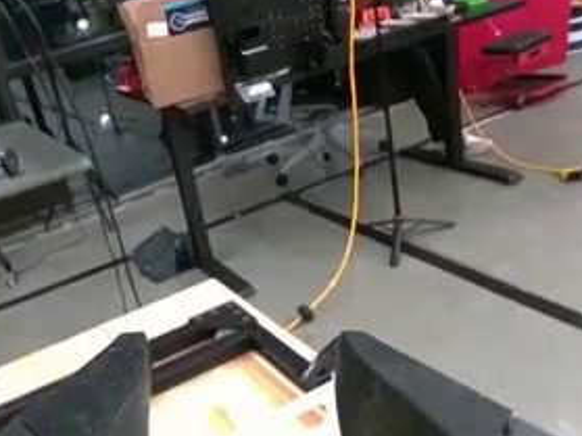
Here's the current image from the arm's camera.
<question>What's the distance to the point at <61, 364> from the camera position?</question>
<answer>73.5 centimetres from the camera.</answer>
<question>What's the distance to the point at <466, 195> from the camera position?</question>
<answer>313.6 centimetres from the camera.</answer>
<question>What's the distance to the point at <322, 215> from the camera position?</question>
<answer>318.6 centimetres from the camera.</answer>
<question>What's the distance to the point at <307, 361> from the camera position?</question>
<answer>65.6 centimetres from the camera.</answer>
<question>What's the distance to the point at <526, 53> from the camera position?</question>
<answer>414.8 centimetres from the camera.</answer>
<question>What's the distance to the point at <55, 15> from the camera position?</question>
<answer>329.6 centimetres from the camera.</answer>
